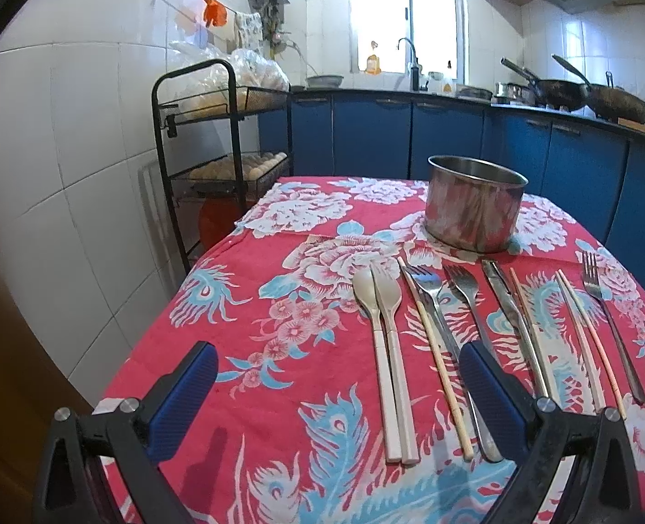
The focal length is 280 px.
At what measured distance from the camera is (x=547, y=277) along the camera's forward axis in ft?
0.737

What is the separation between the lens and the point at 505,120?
0.959m

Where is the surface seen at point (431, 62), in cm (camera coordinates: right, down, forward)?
(71.0, -135.2, 143.7)

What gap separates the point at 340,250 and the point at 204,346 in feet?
0.646

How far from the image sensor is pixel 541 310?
18.5 centimetres

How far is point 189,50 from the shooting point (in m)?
0.512

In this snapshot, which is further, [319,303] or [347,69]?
[347,69]

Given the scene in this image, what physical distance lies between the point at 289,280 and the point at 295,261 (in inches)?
1.20

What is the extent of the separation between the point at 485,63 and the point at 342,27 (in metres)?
0.998

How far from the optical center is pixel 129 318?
21.80 inches

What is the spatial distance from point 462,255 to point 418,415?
0.619ft

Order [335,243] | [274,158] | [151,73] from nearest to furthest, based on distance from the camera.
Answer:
[335,243] → [151,73] → [274,158]

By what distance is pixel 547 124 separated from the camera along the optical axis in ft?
2.183

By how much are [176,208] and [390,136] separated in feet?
3.380

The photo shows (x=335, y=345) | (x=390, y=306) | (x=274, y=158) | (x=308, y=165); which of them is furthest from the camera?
(x=308, y=165)

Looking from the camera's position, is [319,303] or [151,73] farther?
[151,73]

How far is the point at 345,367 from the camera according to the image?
0.529 feet

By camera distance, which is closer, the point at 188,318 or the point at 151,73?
the point at 188,318

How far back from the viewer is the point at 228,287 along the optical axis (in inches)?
9.23

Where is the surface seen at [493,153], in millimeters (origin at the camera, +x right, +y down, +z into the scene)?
(836, -541, 1129)

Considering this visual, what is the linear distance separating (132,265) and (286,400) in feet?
2.013

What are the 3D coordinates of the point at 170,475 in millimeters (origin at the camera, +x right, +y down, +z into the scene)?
(-78, 106, 96)

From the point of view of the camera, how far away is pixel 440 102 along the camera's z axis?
1.112 m
